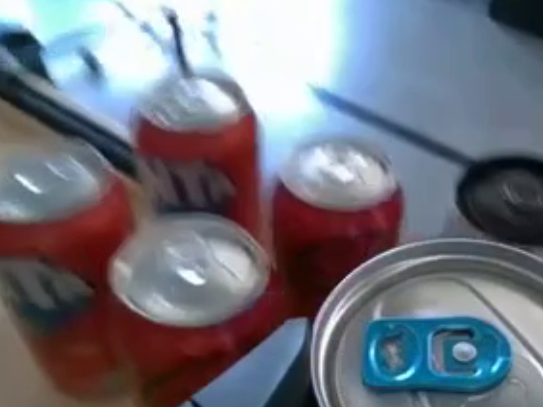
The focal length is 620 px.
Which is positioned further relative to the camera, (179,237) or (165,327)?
(179,237)

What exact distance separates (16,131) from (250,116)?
36.7 centimetres

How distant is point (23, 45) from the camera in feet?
2.364

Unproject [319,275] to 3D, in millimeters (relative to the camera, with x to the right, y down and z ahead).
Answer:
(23, 34, 292)

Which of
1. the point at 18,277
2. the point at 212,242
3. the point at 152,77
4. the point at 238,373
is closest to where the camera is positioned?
the point at 238,373

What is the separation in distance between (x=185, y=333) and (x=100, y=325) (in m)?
0.097

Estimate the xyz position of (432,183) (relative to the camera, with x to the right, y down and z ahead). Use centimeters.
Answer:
(52.2, -6.7, 197.1)

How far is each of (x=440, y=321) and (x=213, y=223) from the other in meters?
0.177

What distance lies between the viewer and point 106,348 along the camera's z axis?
0.325m

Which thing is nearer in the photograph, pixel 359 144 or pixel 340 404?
pixel 340 404

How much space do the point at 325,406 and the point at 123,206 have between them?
22.5 centimetres

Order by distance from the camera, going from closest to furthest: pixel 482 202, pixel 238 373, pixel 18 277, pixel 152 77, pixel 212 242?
1. pixel 238 373
2. pixel 482 202
3. pixel 212 242
4. pixel 18 277
5. pixel 152 77

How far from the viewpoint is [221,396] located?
76 mm

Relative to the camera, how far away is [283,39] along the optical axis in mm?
2774

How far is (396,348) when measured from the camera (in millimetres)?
97

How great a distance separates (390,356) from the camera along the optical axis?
0.316ft

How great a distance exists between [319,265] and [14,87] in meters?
0.490

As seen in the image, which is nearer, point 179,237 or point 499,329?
point 499,329

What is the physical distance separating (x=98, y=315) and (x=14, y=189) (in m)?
0.066

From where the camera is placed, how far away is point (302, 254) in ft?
0.948

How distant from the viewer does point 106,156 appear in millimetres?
589

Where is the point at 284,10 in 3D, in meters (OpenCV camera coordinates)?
(0.079, -0.889, 2.996)

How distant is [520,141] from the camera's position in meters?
2.137
